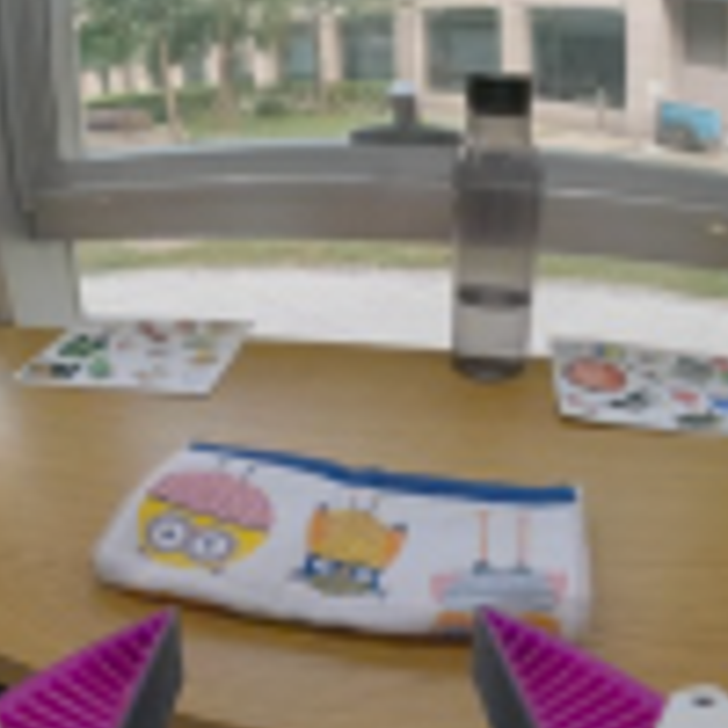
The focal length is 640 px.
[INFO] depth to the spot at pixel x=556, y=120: 23.6 inches.
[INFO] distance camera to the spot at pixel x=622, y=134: 23.2 inches.
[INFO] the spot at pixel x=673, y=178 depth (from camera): 22.6 inches.
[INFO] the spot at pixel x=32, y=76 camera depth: 21.6 inches.
